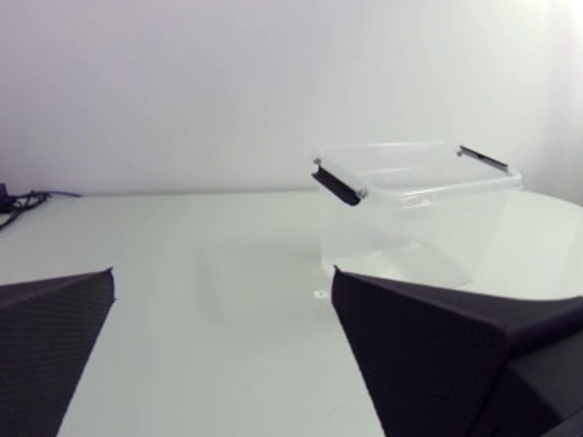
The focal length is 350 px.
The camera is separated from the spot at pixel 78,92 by 0.62 metres.
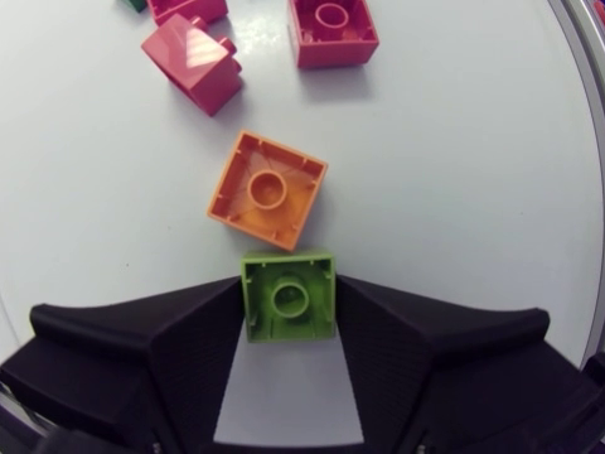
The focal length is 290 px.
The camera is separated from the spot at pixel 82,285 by 0.11 metres.
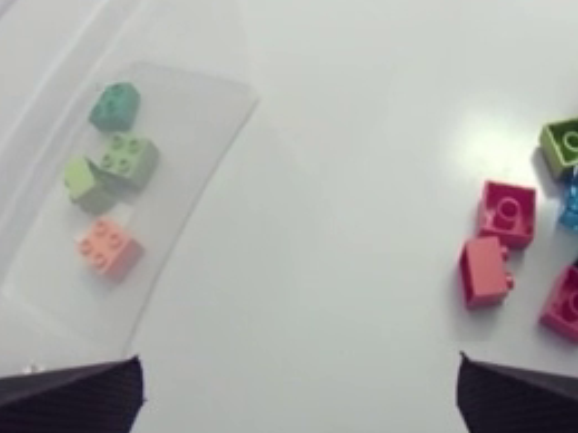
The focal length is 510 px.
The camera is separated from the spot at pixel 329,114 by 0.34 metres.
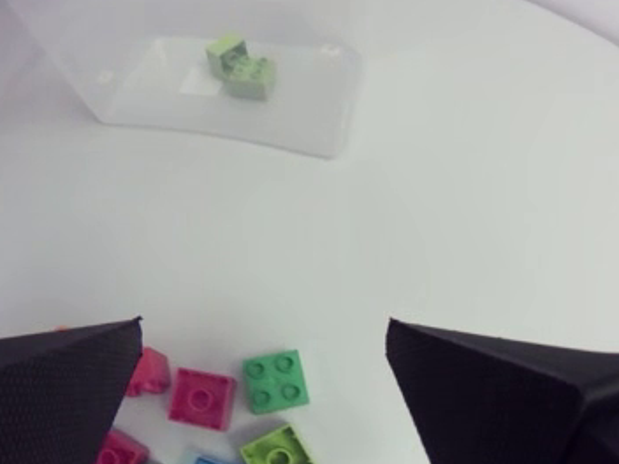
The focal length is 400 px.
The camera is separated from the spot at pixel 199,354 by 0.23 metres.
